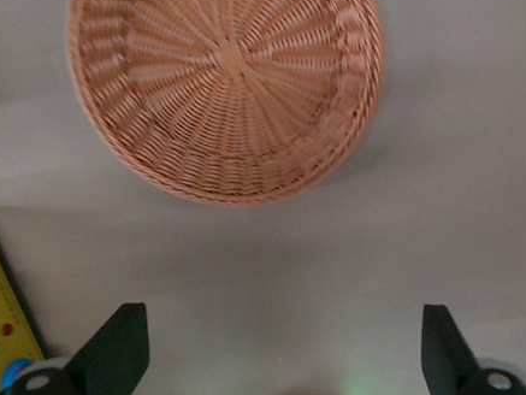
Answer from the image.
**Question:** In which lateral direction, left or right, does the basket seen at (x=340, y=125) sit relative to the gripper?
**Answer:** My answer: right.

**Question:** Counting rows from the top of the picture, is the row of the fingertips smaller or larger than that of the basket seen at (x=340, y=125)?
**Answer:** The row number is larger for the fingertips.

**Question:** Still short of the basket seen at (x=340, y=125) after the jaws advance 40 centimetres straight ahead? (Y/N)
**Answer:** N

